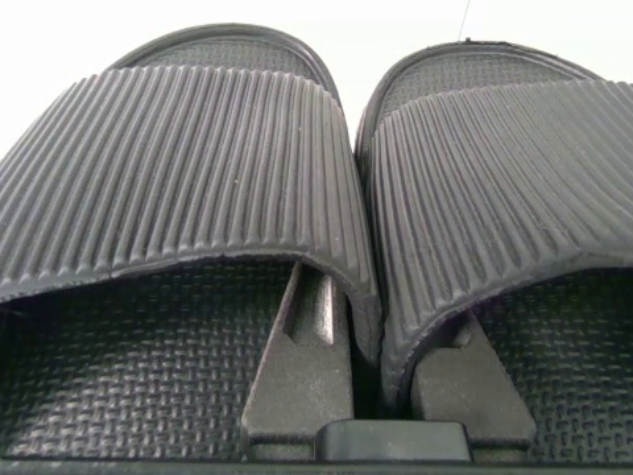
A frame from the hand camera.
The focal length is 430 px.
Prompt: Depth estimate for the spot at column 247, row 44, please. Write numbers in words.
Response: Fifteen centimetres

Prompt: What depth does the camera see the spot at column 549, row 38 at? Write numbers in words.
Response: Forty-one centimetres

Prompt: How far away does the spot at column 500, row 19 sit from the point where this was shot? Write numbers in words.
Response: Forty-two centimetres

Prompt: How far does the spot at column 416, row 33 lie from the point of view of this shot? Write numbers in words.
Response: Forty-one centimetres

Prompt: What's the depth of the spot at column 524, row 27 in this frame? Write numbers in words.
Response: Forty-two centimetres

